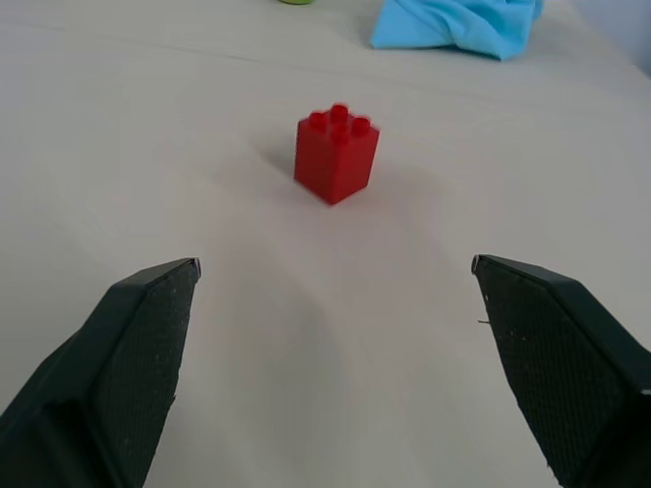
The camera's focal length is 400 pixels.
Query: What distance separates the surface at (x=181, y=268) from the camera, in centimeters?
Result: About 9.0 cm
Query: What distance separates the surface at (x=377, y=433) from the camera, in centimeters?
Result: About 12.5 cm
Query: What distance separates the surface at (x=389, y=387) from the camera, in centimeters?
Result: About 13.6 cm
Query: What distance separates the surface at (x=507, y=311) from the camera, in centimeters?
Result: About 8.7 cm
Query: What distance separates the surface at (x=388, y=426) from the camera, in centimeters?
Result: About 12.6 cm
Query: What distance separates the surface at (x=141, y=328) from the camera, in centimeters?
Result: About 6.9 cm
